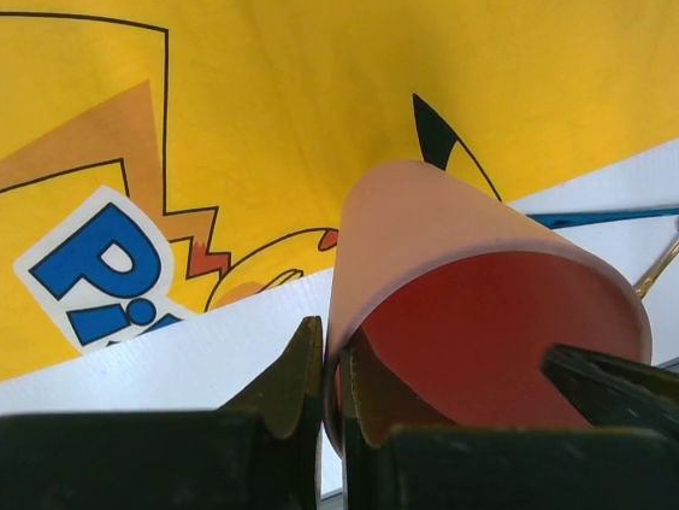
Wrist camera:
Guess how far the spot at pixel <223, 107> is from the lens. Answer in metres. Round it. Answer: Approximately 0.24 metres.
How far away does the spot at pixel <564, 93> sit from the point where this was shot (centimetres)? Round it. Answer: Approximately 27 centimetres.
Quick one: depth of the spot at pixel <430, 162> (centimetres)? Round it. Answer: Approximately 27 centimetres.
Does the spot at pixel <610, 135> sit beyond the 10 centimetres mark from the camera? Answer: Yes.
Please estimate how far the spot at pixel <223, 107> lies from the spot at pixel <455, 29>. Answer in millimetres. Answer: Approximately 126 millimetres.
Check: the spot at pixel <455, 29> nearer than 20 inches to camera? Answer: Yes.
